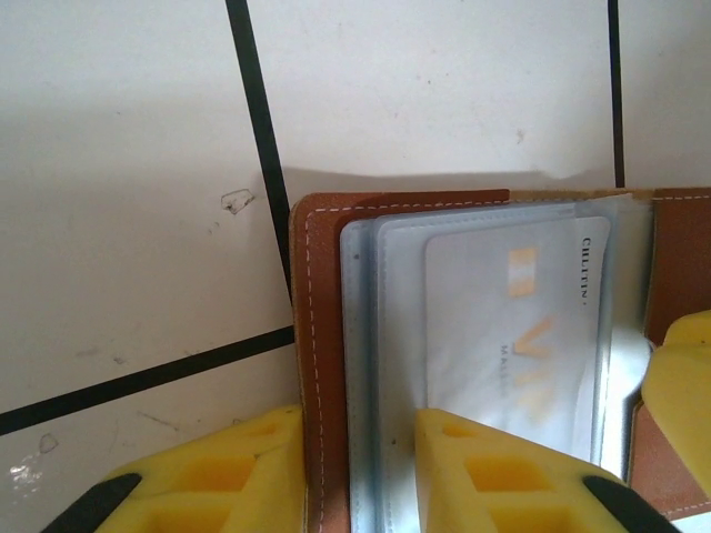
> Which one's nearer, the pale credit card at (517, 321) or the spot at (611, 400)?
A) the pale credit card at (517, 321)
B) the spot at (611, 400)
A)
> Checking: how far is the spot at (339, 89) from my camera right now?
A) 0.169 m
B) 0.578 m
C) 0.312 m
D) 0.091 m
D)
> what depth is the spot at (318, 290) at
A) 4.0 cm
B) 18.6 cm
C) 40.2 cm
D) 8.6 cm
D)
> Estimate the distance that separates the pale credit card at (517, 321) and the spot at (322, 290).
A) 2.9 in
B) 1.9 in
B)
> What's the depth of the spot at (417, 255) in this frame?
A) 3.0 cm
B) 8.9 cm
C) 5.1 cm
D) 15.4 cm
B)
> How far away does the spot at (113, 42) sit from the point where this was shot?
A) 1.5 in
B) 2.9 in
B)
